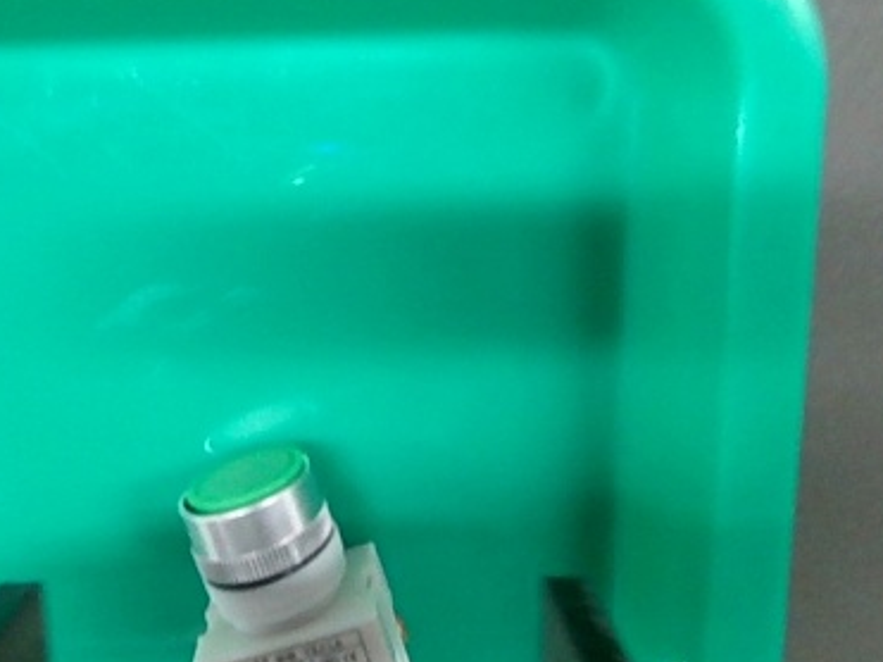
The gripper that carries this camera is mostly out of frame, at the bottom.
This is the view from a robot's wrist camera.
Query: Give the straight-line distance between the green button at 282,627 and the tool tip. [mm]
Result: 9
